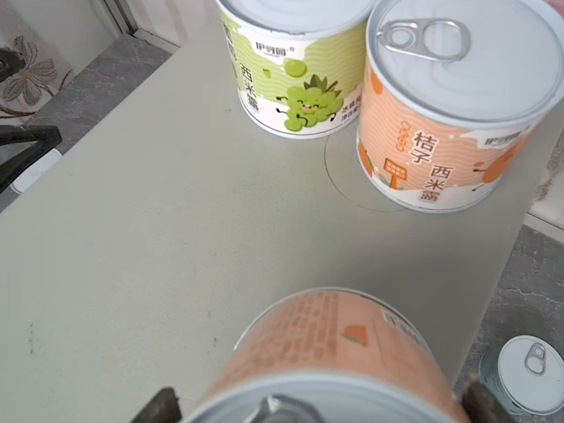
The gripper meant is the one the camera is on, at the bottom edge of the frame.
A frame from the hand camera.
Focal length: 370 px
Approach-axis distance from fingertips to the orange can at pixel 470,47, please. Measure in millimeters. 85 millimeters in the pointing direction.
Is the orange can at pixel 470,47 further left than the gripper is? No.
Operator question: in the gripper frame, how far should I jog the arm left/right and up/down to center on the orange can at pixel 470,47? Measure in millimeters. Move the gripper 58 millimeters right and 73 millimeters up.
